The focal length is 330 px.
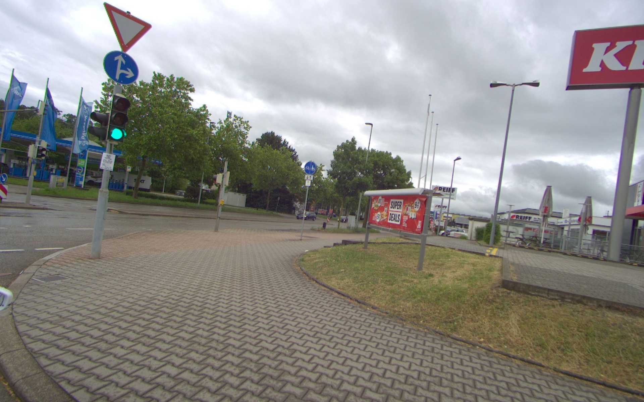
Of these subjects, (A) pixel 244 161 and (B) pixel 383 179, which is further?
(A) pixel 244 161

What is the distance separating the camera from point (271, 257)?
893 cm

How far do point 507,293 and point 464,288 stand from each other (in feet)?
2.16

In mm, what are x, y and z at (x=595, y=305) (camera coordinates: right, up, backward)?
(3712, -1260, -4521)

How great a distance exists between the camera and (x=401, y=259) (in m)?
8.05

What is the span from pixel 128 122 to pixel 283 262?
14.6 feet

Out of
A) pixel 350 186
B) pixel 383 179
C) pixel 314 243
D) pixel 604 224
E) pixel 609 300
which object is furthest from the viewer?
pixel 604 224

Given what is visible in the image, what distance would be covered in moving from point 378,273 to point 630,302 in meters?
4.01

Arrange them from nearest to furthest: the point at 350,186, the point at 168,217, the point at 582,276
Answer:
the point at 582,276
the point at 168,217
the point at 350,186

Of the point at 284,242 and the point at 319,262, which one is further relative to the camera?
the point at 284,242

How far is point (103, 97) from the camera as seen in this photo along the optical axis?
107 ft

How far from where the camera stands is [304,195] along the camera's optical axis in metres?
69.1

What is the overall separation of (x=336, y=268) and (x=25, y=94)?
133ft

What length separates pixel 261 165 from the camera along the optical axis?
182ft

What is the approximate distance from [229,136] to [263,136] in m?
29.9

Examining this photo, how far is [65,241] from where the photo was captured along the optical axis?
27.7 ft

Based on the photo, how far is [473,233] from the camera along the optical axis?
33.6 meters

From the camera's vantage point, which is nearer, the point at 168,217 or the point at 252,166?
the point at 168,217

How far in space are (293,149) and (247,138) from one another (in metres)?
28.3

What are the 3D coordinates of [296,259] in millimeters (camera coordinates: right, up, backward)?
(-741, -1304, -9038)

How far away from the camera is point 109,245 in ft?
26.8

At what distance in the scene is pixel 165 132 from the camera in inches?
1135

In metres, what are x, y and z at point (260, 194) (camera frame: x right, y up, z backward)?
(-14.08, 3.33, -73.97)
